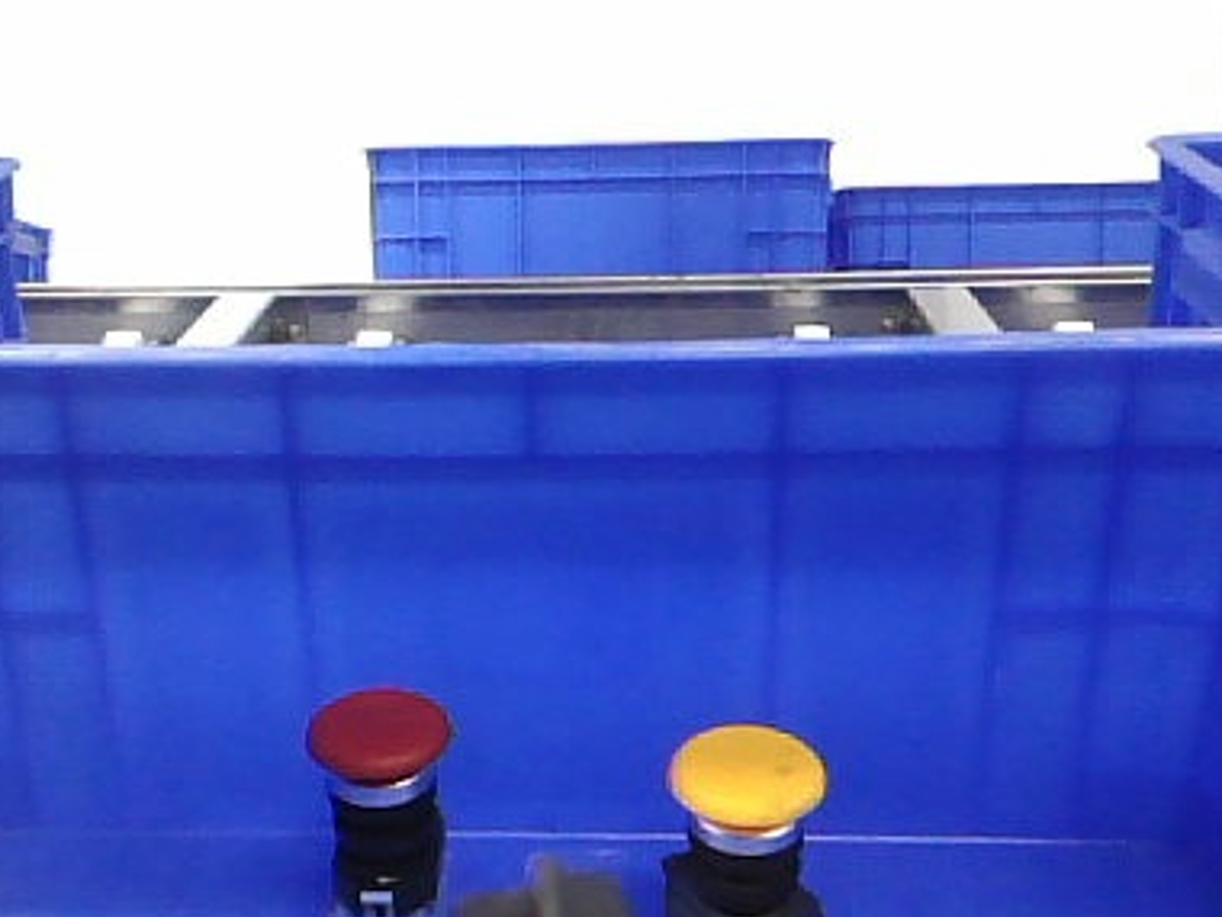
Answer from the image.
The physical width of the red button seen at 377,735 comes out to 3.6 centimeters.
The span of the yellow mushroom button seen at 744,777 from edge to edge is 3.7 centimeters.
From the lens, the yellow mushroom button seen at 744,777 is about 38.1 centimeters away.
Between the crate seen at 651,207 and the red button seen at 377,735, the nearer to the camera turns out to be the red button.
